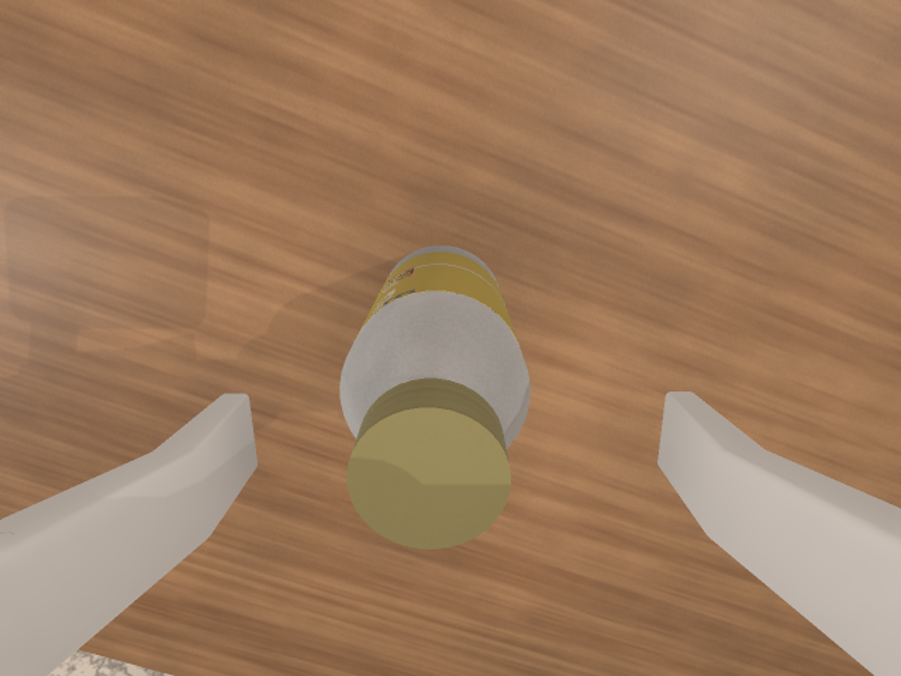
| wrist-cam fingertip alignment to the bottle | left by 0.4 centimetres, up by 1.0 centimetres |
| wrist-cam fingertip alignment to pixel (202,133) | left by 9.1 centimetres, up by 6.2 centimetres |
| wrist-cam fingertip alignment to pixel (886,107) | right by 15.1 centimetres, up by 7.0 centimetres |
